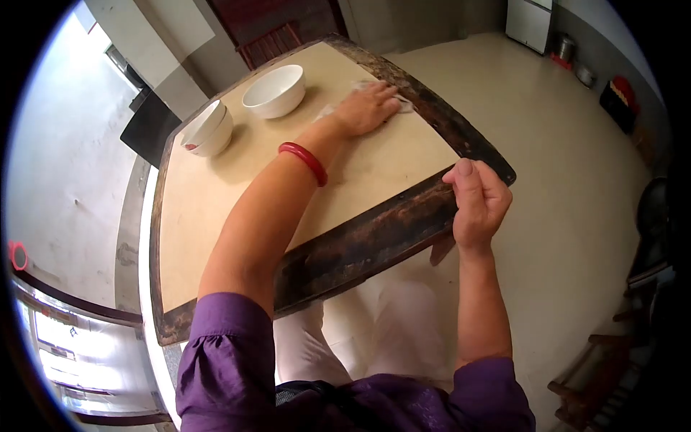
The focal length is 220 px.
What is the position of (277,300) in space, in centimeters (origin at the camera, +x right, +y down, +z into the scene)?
(-8.6, 11.3, 26.3)

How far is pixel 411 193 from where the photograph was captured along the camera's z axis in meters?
0.272

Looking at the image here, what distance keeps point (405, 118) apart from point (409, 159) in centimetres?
8.4

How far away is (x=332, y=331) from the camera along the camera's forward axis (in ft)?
2.793

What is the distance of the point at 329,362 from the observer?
453 mm

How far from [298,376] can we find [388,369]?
20.7 cm

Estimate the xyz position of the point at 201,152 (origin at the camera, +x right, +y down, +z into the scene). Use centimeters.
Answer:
(-28.9, -12.4, 37.0)

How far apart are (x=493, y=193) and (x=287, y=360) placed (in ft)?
1.687

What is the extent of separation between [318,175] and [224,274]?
0.482 feet

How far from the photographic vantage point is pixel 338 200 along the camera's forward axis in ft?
0.959

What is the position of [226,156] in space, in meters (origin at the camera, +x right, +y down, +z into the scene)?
(-0.257, -0.125, 0.426)

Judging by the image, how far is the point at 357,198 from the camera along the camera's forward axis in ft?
0.939

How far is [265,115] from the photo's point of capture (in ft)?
1.205

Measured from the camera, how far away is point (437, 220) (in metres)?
0.248

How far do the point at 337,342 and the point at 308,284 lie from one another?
0.720 metres

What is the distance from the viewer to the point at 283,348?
1.415 feet

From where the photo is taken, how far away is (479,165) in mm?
172
